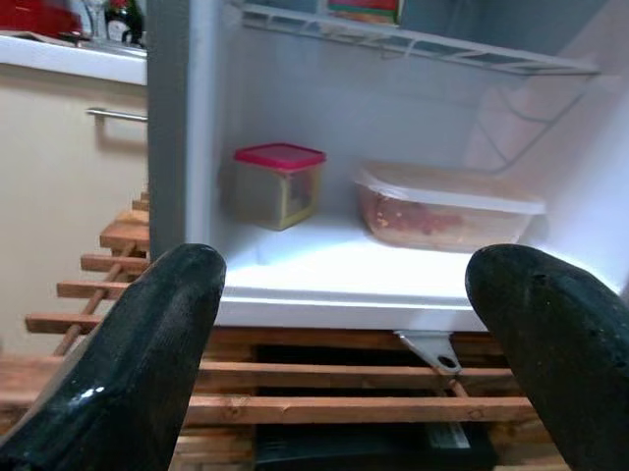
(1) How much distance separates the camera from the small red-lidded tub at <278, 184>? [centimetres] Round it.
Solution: 37
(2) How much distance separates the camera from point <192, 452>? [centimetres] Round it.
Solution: 38
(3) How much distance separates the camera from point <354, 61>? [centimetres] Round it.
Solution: 42
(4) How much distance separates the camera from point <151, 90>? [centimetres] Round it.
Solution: 22
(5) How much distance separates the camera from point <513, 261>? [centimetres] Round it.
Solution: 9
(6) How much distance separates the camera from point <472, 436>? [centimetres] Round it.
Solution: 42
